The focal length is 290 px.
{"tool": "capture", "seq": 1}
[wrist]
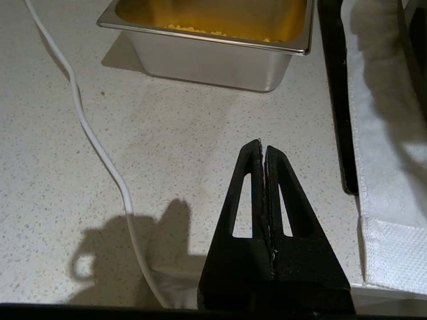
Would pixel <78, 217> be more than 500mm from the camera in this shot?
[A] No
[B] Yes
A
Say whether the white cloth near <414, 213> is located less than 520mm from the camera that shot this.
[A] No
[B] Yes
B
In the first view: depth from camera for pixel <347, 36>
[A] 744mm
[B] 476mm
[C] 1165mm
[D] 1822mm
B
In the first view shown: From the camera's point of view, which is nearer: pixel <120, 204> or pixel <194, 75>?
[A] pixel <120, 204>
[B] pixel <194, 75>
A
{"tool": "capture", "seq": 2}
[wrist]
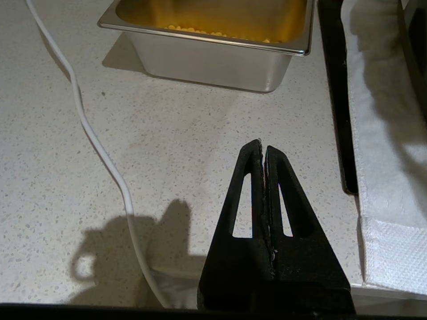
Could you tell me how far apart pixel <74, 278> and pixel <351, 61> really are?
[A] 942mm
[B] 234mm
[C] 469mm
C
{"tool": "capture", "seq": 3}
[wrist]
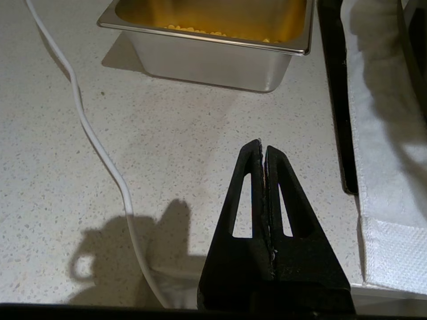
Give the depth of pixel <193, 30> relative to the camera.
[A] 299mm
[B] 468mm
B
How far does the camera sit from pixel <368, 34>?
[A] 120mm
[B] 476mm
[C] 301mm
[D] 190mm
B
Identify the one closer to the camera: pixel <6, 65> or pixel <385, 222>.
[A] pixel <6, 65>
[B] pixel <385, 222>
B
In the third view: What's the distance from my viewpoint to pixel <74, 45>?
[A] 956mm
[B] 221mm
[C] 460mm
C
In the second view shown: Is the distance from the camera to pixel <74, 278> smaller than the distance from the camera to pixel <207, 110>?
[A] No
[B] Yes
B
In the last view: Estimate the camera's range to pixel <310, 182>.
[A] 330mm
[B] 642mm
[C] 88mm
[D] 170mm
A
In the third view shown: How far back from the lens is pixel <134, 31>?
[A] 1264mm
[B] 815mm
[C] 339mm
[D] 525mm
C
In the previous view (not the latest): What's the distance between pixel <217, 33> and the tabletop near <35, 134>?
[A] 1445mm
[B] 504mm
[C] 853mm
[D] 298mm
D
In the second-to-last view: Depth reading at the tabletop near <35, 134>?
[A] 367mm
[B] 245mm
A
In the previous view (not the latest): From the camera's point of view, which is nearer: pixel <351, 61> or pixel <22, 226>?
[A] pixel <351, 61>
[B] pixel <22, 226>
B
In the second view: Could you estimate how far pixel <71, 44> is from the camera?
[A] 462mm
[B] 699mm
A
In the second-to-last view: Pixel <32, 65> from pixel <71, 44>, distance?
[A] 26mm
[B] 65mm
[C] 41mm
B
